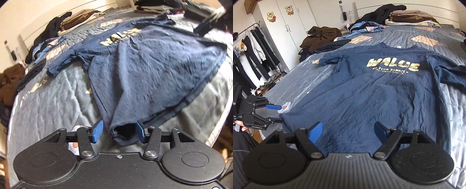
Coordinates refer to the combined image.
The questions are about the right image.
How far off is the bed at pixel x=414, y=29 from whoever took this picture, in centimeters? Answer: approximately 77.2 centimeters
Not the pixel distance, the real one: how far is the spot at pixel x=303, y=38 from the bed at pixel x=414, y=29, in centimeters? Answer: approximately 207.9 centimeters
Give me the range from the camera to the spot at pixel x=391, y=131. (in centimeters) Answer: approximately 9.3 centimeters
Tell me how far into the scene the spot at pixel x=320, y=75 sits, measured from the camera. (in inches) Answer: approximately 19.8 inches
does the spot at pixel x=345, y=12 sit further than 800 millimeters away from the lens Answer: yes
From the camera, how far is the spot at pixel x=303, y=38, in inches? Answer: approximately 75.9 inches
